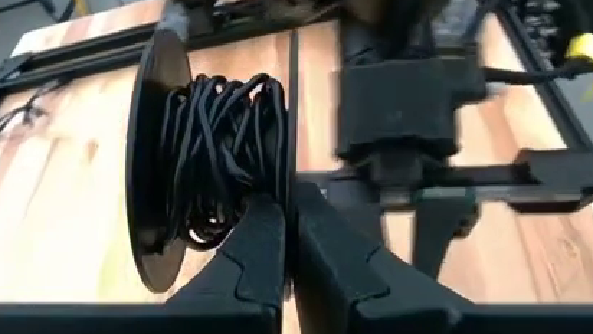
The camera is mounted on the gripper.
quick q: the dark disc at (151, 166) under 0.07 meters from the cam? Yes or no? no
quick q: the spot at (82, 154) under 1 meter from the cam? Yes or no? yes
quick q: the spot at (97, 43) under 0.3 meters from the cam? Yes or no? no
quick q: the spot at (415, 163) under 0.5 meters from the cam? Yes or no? yes
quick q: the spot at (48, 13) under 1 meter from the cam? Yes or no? no
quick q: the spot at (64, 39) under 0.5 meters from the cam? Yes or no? no
